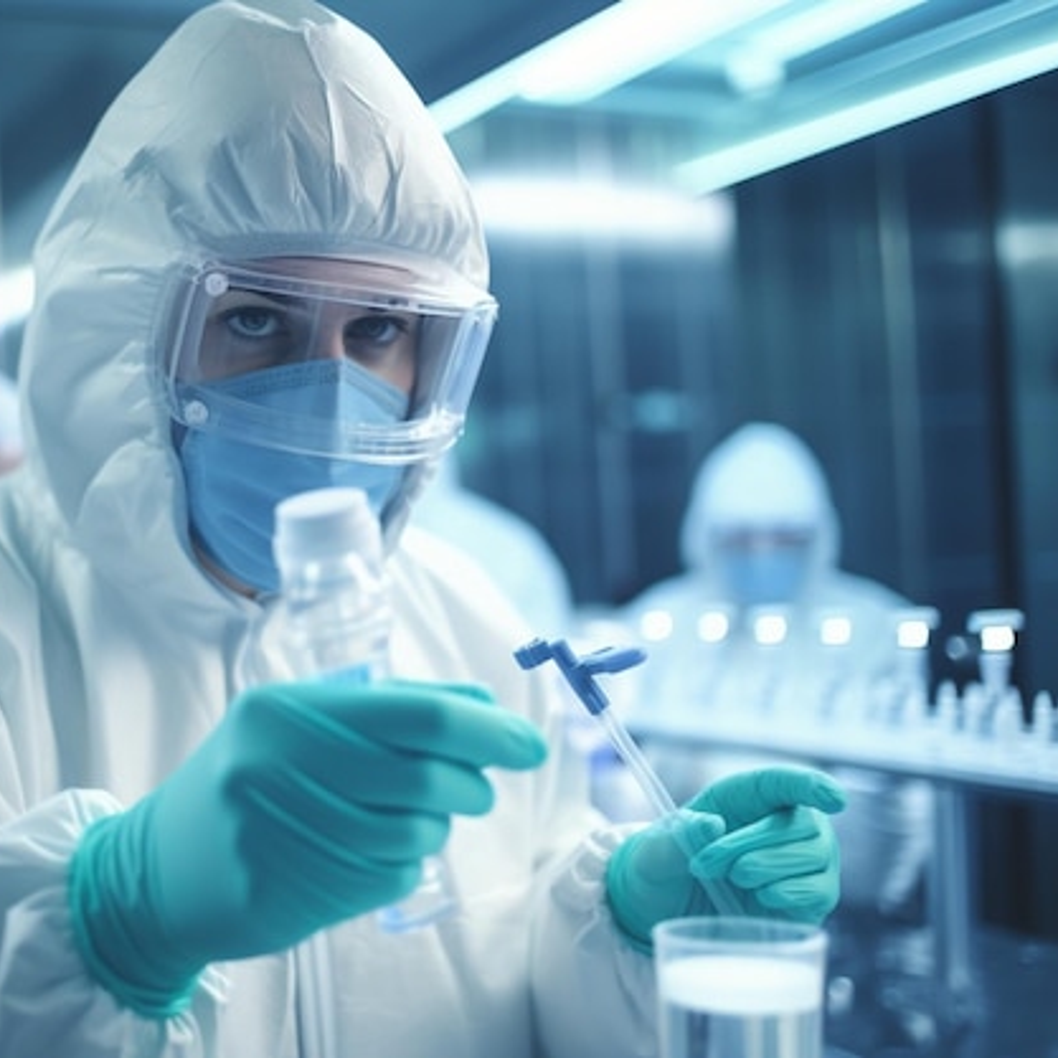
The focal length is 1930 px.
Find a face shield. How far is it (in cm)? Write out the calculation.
Pixel: (326, 336)
Edges: (168, 348), (478, 366)
Apparent span = √((478 - 168)² + (366 - 348)²) = 311 px
Physical span ≈ 15.1 cm
Distance = focal length · physical span / apparent span = 1930 · 15.1 / 311 = 93.7 cm
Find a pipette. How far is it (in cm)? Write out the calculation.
Pixel: (622, 742)
Edges: (559, 640), (737, 914)
Apparent span = √((737 - 559)² + (914 - 640)²) = 327 px
Physical span ≈ 13.8 cm
Distance = focal length · physical span / apparent span = 1930 · 13.8 / 327 = 81.4 cm
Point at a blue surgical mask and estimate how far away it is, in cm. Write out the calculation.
Pixel: (277, 473)
Edges: (201, 541), (371, 374)
Apparent span = √((371 - 201)² + (541 - 374)²) = 238 px
Physical span ≈ 11.5 cm
Distance = focal length · physical span / apparent span = 1930 · 11.5 / 238 = 93.3 cm
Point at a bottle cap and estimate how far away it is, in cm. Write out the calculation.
Pixel: (326, 526)
Edges: (275, 536), (376, 521)
Apparent span = √((376 - 275)² + (536 - 521)²) = 102 px
Physical span ≈ 3.7 cm
Distance = focal length · physical span / apparent span = 1930 · 3.7 / 102 = 70.0 cm
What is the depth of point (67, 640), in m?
0.978
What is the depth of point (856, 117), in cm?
112.1
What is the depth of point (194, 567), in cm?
95.2
